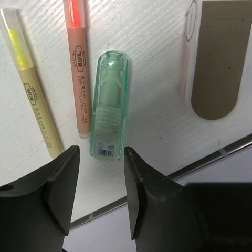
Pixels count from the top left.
When you look at this photo, can you tell me which of the two, the yellow pen @ <31, 89> or the grey-tan block @ <217, 57>, is positioned farther away from the camera that took it? Use a full sentence. Looking at the yellow pen @ <31, 89> and the grey-tan block @ <217, 57>, the one further back is the yellow pen.
Check: the teal tube @ <110, 105> nearer than 7 cm to camera? (yes/no) no
Can you estimate how far the yellow pen @ <31, 89> is from the surface at <31, 97>? Use a full sentence. The real-world distance between the surface at <31, 97> and the yellow pen @ <31, 89> is approximately 0.6 cm.
Looking at this photo, what's the depth of the pink pen @ <78, 63>? Use a full sentence. Relative to the camera, the pink pen @ <78, 63> sits at a depth of 13.8 cm.
Judging from the image, how far is the teal tube @ <110, 105> from the pink pen @ <78, 63>? Use a full sentence. The Euclidean distance from the teal tube @ <110, 105> to the pink pen @ <78, 63> measures 3.7 cm.
How far is the surface at <164, 168> from where the picture was taken? Use a full sentence. The surface at <164, 168> lies at roughly 18.5 cm from the camera.
How far away does the surface at <117, 29> sit from the point where this was shot? Use a full sentence. Looking through the camera, the surface at <117, 29> is about 13.4 cm away.
